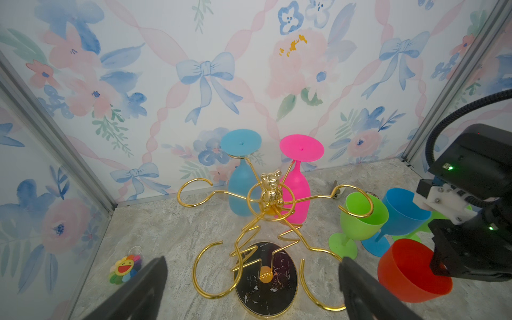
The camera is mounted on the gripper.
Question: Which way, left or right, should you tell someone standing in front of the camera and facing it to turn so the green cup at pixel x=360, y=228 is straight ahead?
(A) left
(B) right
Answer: (A) left

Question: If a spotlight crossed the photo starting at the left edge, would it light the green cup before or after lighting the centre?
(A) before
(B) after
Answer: (B) after

